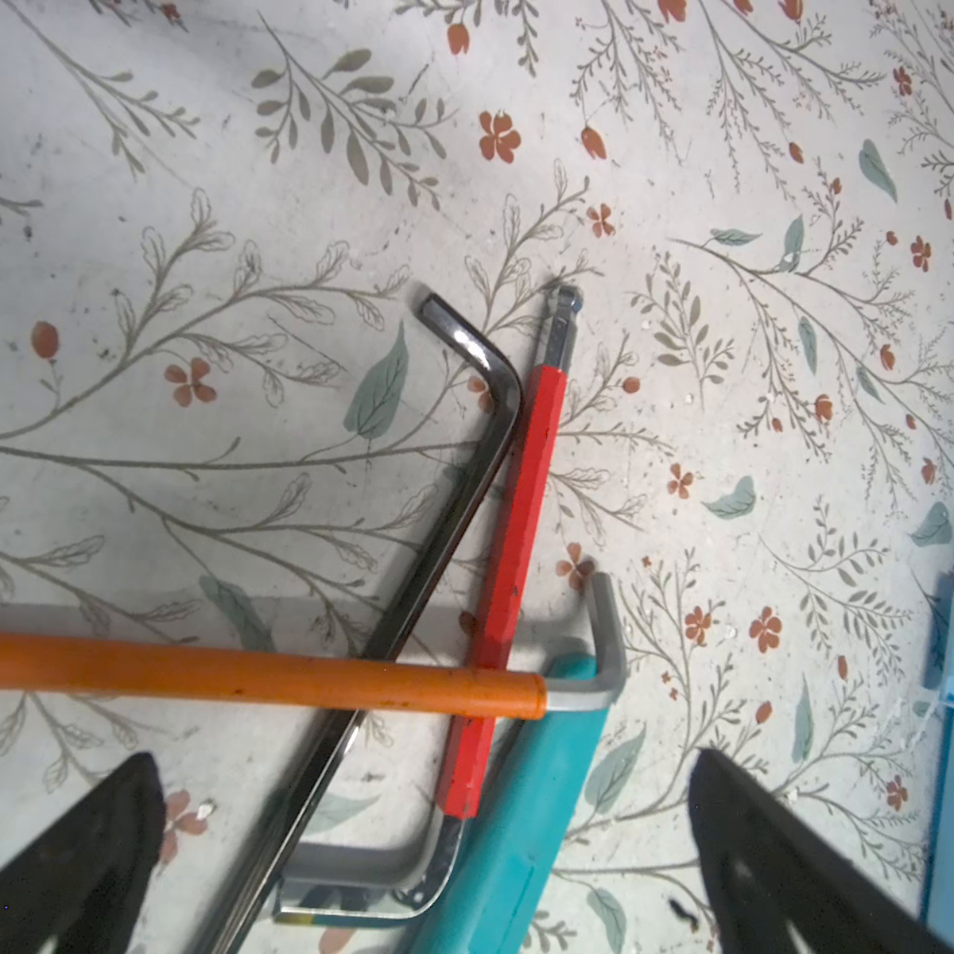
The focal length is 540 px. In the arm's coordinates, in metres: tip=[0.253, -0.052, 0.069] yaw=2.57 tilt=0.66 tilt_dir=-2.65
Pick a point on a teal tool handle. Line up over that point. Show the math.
Teal tool handle: at (483, 912)
Where the gripper would land: (358, 715)
Gap right in the image ≈ 0.038 m
Gap up in the image ≈ -0.056 m
Image right, in the arm's axes = (cos(yaw), sin(yaw)) = (cos(2.57), sin(2.57)) = (-0.841, 0.541)
Image up, in the arm's axes = (-sin(yaw), cos(yaw)) = (-0.541, -0.841)
Move = gap right * image right + gap up * image up = 0.038 * (-0.841, 0.541) + (-0.056) * (-0.541, -0.841) = (-0.002, 0.068) m
New position = tip + move = (0.253, -0.052) + (-0.002, 0.068) = (0.251, 0.016) m
Distance to move = sqrt((-0.002)^2 + 0.068^2) = 0.068 m
Lined up to begin with (within 0.02 m)? 0.068 >= 0.02, so no
